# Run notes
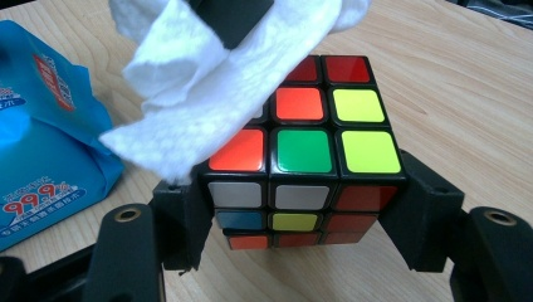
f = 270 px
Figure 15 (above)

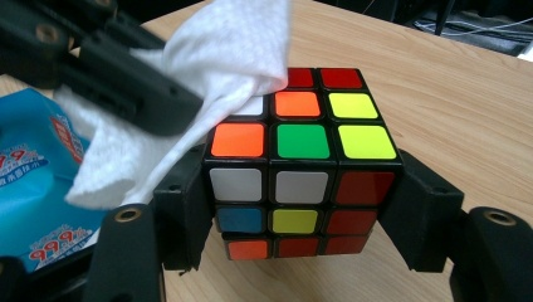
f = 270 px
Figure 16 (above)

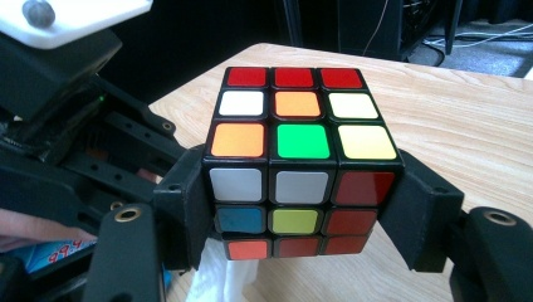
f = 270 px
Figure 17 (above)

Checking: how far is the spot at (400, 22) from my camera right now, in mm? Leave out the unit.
1289
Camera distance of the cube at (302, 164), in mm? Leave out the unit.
73
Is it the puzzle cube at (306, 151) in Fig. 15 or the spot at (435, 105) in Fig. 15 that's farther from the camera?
spot at (435, 105) in Fig. 15
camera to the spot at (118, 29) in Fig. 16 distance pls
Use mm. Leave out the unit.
108
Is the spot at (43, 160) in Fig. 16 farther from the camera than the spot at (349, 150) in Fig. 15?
yes
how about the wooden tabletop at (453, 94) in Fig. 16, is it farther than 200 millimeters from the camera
yes
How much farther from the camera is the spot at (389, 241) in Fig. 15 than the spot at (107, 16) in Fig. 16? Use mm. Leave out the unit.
39
